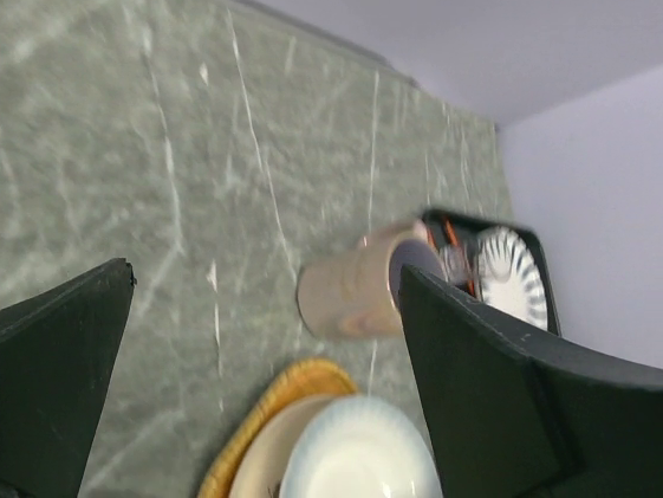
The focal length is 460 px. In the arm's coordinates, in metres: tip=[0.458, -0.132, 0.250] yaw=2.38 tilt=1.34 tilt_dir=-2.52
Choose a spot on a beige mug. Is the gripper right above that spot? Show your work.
Beige mug: at (350, 291)
Spot straight below the gripper: (68, 341)
Gap right in the picture: about 0.199 m
Gap up in the picture: about 0.053 m
Picture right, in the arm's axes = (cos(yaw), sin(yaw)) = (cos(2.38), sin(2.38)) = (-0.724, 0.690)
Picture up, in the arm's axes = (-sin(yaw), cos(yaw)) = (-0.690, -0.724)
Move = gap right * picture right + gap up * picture up = 0.199 * (-0.724, 0.690) + 0.053 * (-0.690, -0.724) = (-0.181, 0.099) m
New position = tip + move = (0.458, -0.132) + (-0.181, 0.099) = (0.277, -0.033) m
Length of the move = sqrt((-0.181)^2 + 0.099^2) = 0.206 m
Lined up (within 0.02 m)? 0.206 >= 0.02, so no
